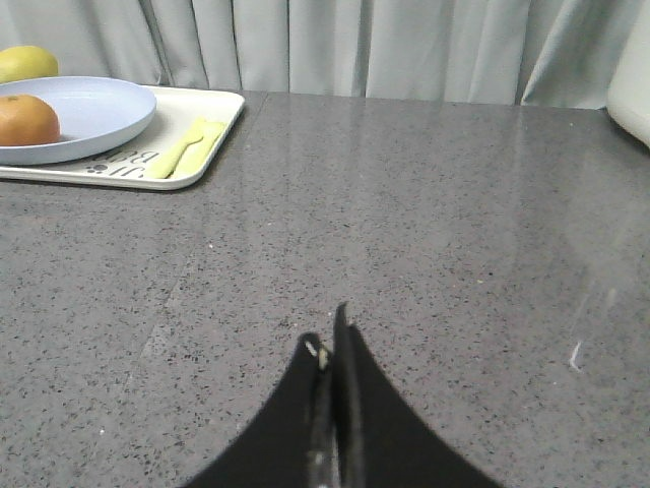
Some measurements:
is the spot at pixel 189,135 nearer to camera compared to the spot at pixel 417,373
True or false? false
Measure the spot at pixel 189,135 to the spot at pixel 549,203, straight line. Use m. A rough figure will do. 0.39m
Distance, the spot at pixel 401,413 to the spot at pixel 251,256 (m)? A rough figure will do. 0.32m
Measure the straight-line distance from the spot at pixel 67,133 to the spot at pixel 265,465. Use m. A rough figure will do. 0.60m
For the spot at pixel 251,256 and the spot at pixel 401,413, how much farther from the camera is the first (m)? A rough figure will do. 0.31m
